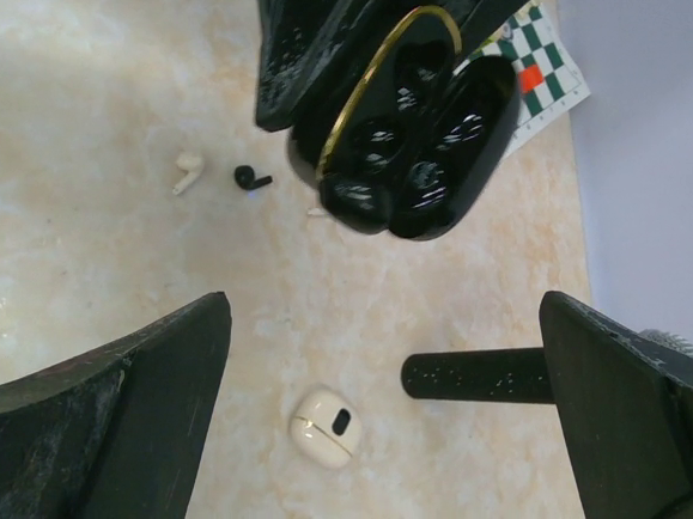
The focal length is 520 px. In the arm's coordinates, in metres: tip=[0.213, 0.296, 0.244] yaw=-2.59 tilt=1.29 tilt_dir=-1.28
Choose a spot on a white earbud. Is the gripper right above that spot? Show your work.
White earbud: at (188, 160)
Going straight down, the gripper lands at: (131, 357)
Offset right in the image ~ 0.013 m
Offset up in the image ~ 0.130 m
Image right, in the arm's axes = (cos(yaw), sin(yaw)) = (cos(-2.59), sin(-2.59)) = (-0.852, -0.524)
Image up, in the arm's axes = (-sin(yaw), cos(yaw)) = (0.524, -0.852)
Move = offset right * image right + offset up * image up = 0.013 * (-0.852, -0.524) + 0.130 * (0.524, -0.852) = (0.057, -0.118) m
New position = tip + move = (0.213, 0.296) + (0.057, -0.118) = (0.270, 0.178) m
Distance to move = sqrt(0.057**2 + (-0.118)**2) = 0.131 m
Lined up (within 0.02 m)? 0.131 >= 0.02, so no
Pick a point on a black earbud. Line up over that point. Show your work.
Black earbud: at (244, 175)
Going straight down, the gripper lands at: (131, 357)
Offset right in the image ~ 0.053 m
Offset up in the image ~ 0.132 m
Image right, in the arm's axes = (cos(yaw), sin(yaw)) = (cos(-2.59), sin(-2.59)) = (-0.852, -0.524)
Image up, in the arm's axes = (-sin(yaw), cos(yaw)) = (0.524, -0.852)
Move = offset right * image right + offset up * image up = 0.053 * (-0.852, -0.524) + 0.132 * (0.524, -0.852) = (0.024, -0.140) m
New position = tip + move = (0.213, 0.296) + (0.024, -0.140) = (0.237, 0.156) m
Distance to move = sqrt(0.024**2 + (-0.140)**2) = 0.142 m
Lined up already (within 0.02 m)? 0.142 >= 0.02, so no
